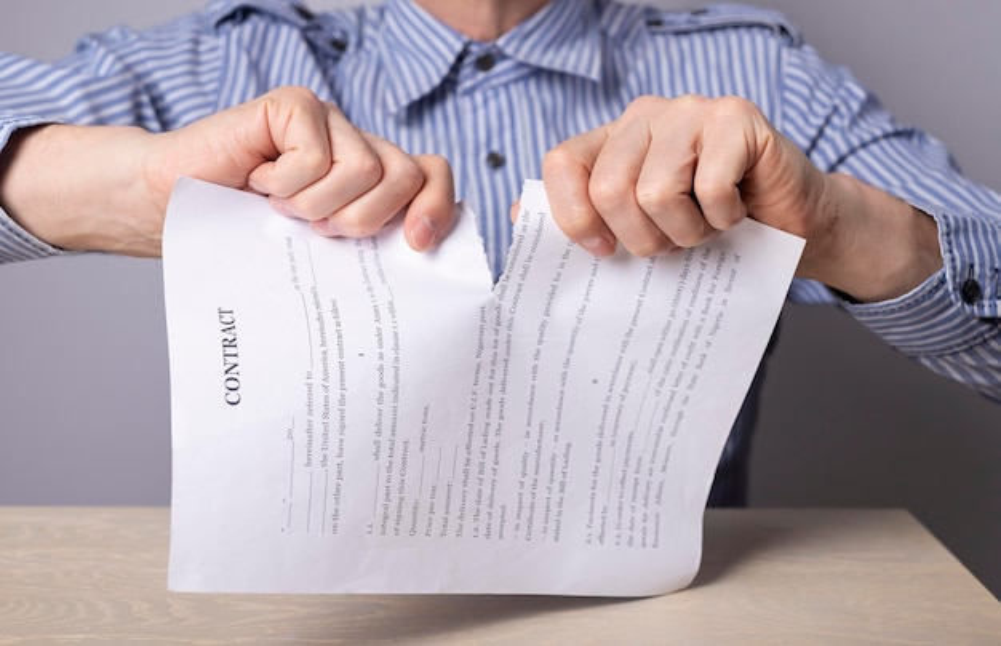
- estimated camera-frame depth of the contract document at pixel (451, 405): 800 mm
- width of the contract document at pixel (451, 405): 185 mm
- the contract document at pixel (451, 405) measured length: 275 mm
